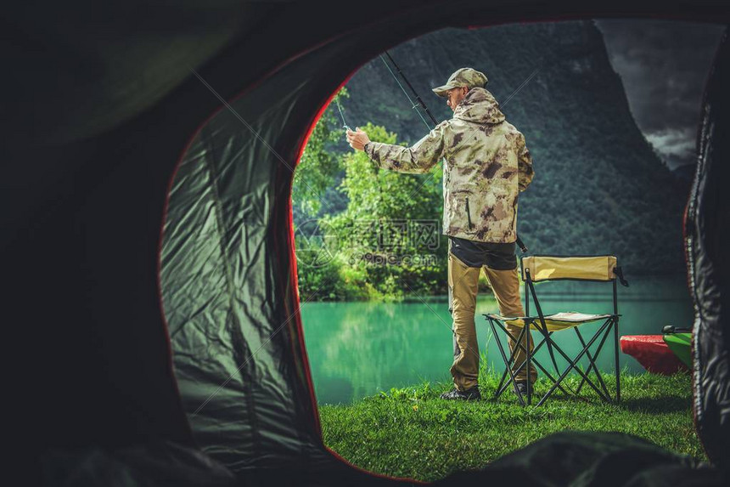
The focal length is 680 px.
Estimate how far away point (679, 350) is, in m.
3.930
